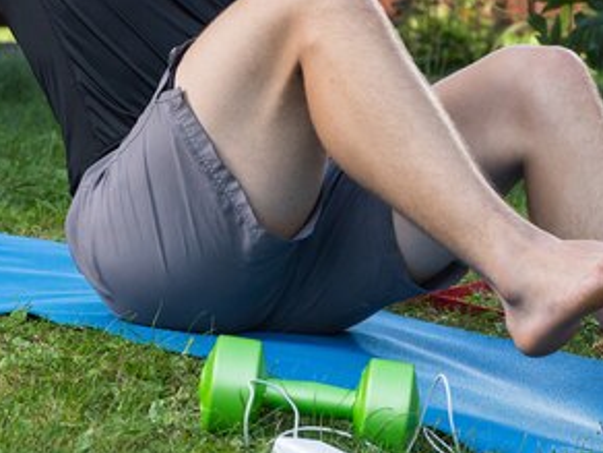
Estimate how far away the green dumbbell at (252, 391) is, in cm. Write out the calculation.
Opposite edges: (199, 380), (419, 407)
Real size ~ 28.4 cm
Size in the image = sqrt((419 - 199)**2 + (407 - 380)**2) = 222 px
Focal length ~ 1660 px
Distance from the camera = focal length * real size / size in the image = 1660 * 28.4 / 222 = 212.4 cm
